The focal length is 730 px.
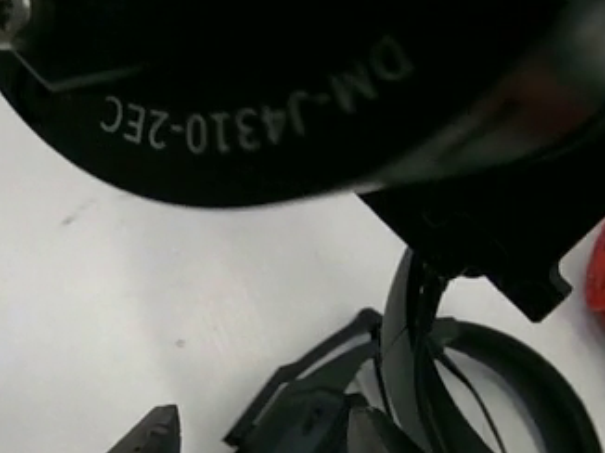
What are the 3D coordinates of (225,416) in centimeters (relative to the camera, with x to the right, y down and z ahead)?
(-4.1, 10.3, 38.4)

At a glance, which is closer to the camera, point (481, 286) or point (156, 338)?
point (156, 338)

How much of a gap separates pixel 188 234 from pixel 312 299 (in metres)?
0.081

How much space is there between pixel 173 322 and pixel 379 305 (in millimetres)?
119

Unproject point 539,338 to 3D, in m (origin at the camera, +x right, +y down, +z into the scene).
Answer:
(0.140, 0.067, 0.434)

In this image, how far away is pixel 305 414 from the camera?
32.8 cm

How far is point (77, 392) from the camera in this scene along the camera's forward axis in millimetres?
376

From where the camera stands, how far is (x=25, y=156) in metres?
0.425

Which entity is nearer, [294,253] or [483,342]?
[483,342]

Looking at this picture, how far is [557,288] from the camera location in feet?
0.485

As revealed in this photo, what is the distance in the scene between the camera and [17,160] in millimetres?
423

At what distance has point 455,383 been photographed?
41.2 cm

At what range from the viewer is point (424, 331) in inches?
7.54

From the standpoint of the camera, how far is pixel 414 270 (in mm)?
196

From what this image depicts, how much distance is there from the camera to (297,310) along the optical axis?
41.5 centimetres

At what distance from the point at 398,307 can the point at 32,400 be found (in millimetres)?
250

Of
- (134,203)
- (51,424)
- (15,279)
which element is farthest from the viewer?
(134,203)

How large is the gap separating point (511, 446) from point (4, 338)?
285 millimetres

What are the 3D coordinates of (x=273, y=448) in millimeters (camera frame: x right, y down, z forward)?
(-13, 99, 318)

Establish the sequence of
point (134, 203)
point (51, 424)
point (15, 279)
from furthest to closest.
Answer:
point (134, 203) > point (15, 279) > point (51, 424)

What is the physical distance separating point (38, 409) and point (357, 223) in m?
0.210

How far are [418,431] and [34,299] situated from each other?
0.271m

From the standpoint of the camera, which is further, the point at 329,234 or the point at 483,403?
the point at 329,234
